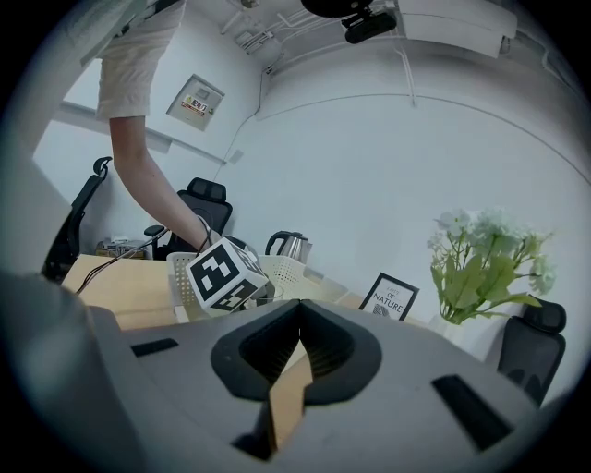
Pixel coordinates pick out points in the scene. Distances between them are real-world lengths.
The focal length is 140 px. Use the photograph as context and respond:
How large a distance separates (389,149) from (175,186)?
1.830 meters

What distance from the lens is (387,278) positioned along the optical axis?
0.433 metres

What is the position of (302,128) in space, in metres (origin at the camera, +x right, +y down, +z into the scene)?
(0.050, -0.870, 1.007)

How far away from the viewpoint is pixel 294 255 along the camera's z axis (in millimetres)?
596

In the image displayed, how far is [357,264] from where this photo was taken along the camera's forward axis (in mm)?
697

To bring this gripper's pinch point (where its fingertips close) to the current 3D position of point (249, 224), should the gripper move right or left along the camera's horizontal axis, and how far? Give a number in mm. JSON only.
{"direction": "left", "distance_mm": 414}

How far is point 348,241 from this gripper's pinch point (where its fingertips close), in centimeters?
70.0

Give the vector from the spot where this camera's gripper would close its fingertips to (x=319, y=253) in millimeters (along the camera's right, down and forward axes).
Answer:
(144, 73, 722)

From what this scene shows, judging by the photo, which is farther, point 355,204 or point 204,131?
point 204,131

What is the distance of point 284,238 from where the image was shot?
0.623 m

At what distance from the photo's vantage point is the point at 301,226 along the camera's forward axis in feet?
3.020

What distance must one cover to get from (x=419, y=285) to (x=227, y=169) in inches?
77.58

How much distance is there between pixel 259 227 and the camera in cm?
113.7

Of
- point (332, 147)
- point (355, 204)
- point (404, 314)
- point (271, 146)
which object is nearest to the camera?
point (404, 314)

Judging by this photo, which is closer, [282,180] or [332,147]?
[332,147]

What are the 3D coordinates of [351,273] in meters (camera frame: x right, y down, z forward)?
(0.297, 0.223, 0.709)

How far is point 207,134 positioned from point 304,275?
1706 mm

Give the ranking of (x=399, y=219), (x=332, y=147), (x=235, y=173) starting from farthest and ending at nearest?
(x=235, y=173) > (x=332, y=147) > (x=399, y=219)

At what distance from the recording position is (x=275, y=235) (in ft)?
2.056

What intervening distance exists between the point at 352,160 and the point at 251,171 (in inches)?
38.08

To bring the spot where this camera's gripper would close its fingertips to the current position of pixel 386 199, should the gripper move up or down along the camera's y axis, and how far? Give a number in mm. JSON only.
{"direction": "up", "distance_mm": 231}

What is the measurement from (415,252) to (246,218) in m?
1.283

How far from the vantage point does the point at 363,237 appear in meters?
0.699

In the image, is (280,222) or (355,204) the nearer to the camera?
(355,204)

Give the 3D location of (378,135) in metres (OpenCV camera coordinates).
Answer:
(0.502, -0.599, 0.680)

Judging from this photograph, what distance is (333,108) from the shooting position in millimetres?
859

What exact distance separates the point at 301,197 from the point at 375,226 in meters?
0.514
